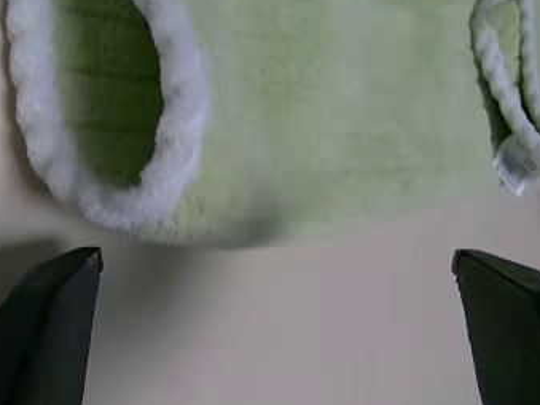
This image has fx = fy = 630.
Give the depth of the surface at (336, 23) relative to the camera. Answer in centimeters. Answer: 19.1 centimeters
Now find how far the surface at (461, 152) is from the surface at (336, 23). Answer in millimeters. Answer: 93 millimeters
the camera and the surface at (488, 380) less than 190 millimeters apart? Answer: Yes
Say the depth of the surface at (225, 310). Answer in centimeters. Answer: 19.4 centimeters
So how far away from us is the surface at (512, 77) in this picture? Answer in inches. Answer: 10.9 inches
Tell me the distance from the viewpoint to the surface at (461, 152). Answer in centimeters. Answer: 25.7 centimeters
